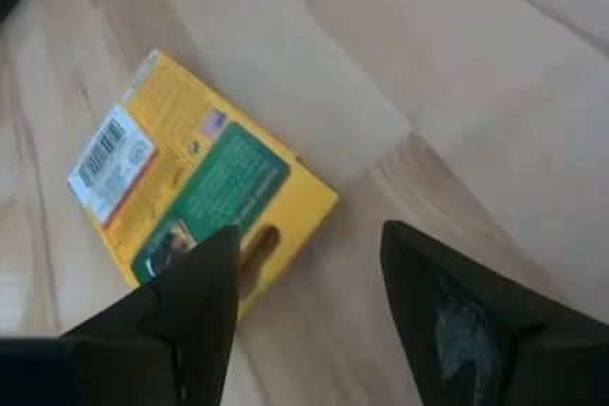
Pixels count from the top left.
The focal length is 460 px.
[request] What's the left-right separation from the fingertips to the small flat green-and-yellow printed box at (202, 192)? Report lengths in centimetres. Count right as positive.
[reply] -3
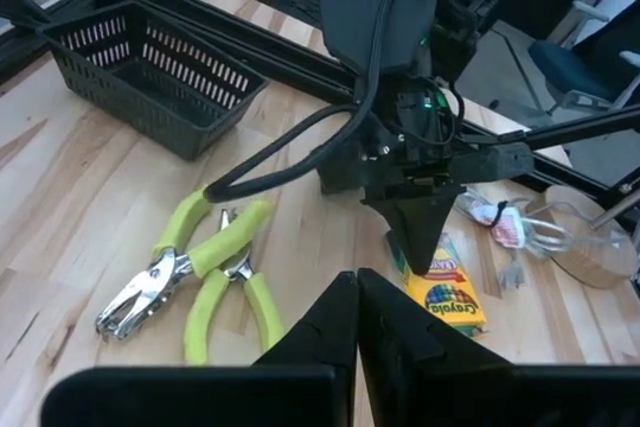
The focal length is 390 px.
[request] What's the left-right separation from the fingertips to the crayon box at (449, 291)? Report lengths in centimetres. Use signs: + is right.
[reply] 10
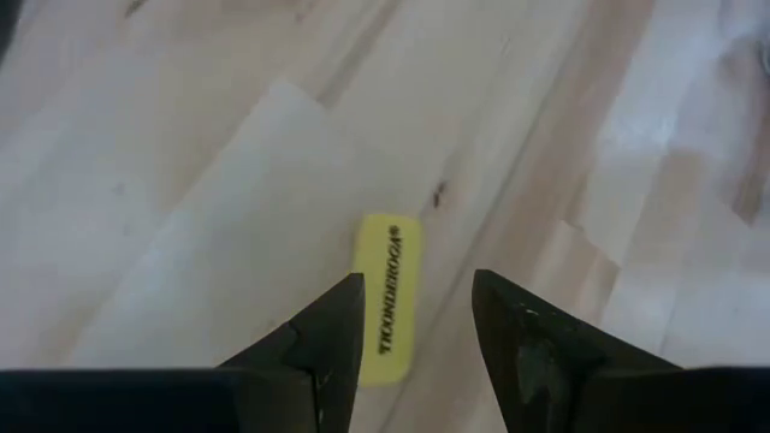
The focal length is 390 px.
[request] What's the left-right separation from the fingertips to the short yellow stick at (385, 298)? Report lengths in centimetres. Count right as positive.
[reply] -1
